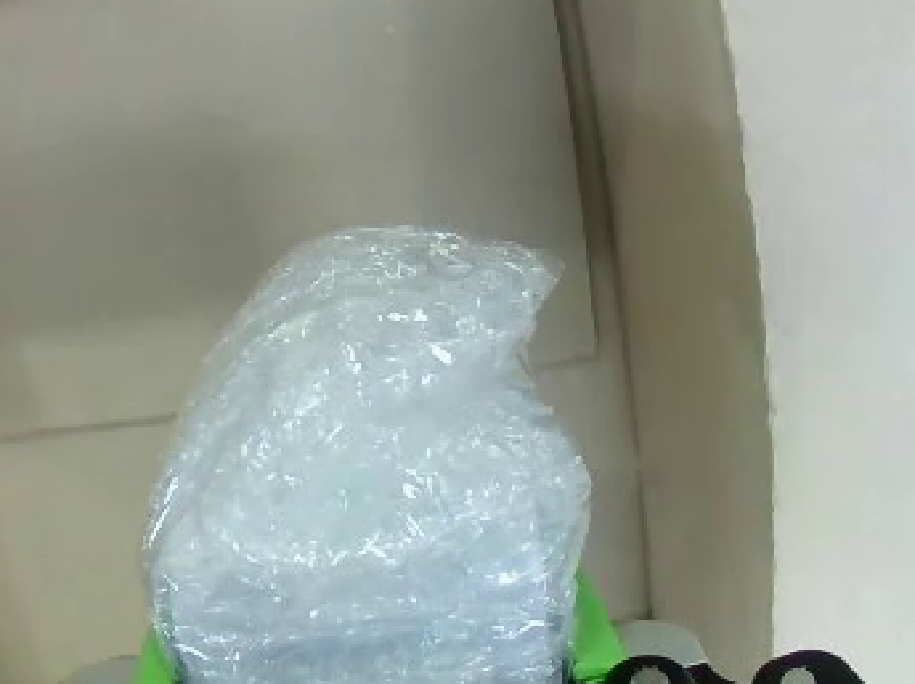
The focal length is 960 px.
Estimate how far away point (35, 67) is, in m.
0.251
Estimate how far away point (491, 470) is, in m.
0.110
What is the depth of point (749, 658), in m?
0.178
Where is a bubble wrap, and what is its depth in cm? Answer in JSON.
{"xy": [364, 544], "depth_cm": 10.8}
